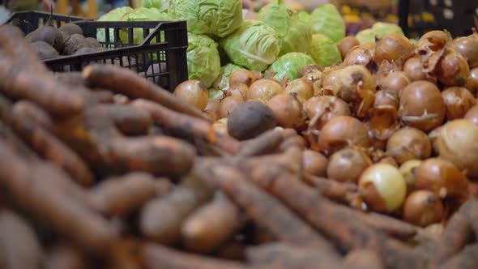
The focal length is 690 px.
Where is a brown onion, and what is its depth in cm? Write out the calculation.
Position in the image: (352, 87)
Edges: (331, 72), (373, 101)
Apparent size = sqrt((373 - 331)**2 + (101 - 72)**2) = 51 px
True size ~ 9.2 cm
Depth = focal length * true size / apparent size = 690 * 9.2 / 51 = 124.5 cm
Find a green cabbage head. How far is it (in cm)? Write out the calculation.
Position in the image: (252, 45)
Edges: (221, 46), (278, 45)
Apparent size = sqrt((278 - 221)**2 + (46 - 45)**2) = 57 px
True size ~ 15.2 cm
Depth = focal length * true size / apparent size = 690 * 15.2 / 57 = 184.0 cm
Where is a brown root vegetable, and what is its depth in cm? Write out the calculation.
Position in the image: (134, 87)
Edges: (84, 69), (204, 116)
Apparent size = sqrt((204 - 84)**2 + (116 - 69)**2) = 129 px
True size ~ 20.4 cm
Depth = focal length * true size / apparent size = 690 * 20.4 / 129 = 109.1 cm
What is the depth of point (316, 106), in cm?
128.6
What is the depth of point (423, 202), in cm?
109.5
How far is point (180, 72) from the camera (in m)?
1.520
